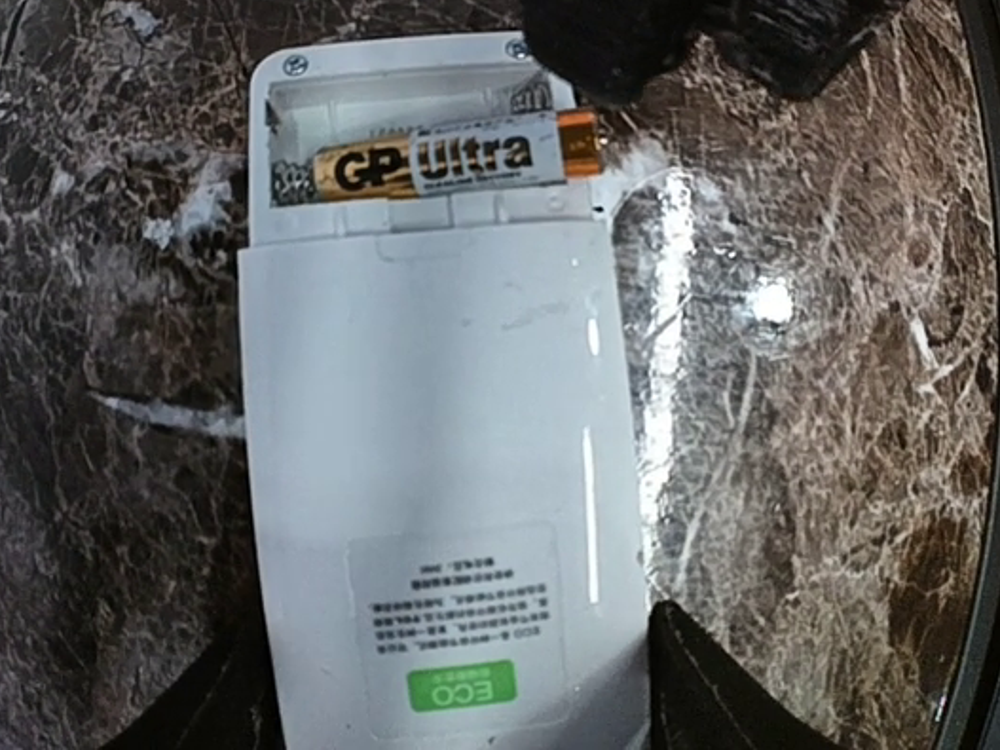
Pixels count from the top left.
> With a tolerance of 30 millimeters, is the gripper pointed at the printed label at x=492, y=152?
no
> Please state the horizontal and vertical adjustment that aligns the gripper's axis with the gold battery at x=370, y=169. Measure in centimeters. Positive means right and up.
[-1.4, 6.6]
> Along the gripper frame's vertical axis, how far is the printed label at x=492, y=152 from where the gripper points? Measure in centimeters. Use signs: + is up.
6.8
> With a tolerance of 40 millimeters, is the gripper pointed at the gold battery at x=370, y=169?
no
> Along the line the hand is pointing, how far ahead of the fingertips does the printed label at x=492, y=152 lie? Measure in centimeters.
3.0
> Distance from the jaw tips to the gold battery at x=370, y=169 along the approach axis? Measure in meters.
0.032
